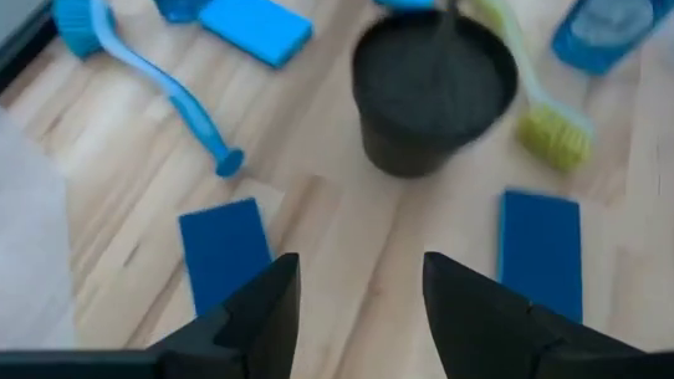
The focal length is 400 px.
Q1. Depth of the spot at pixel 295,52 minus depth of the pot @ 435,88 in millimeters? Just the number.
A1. 114

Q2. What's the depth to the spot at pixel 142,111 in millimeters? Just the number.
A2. 377

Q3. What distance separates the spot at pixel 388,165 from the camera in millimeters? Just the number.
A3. 344

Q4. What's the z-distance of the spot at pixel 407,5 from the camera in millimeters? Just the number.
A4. 443

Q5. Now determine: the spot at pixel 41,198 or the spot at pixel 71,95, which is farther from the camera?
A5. spot at pixel 71,95

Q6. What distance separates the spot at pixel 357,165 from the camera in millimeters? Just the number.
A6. 365

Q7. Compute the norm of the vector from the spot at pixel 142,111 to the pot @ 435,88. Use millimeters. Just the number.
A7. 267

